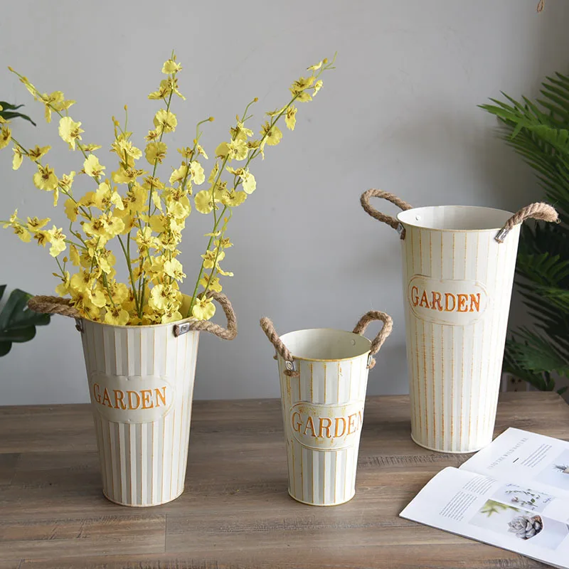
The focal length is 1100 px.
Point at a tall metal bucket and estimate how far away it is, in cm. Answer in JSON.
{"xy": [455, 314], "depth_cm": 172.6}
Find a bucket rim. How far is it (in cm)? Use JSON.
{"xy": [148, 326], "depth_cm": 153.5}
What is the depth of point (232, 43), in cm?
206.6
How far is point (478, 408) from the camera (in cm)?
178.9
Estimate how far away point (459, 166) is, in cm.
218.7
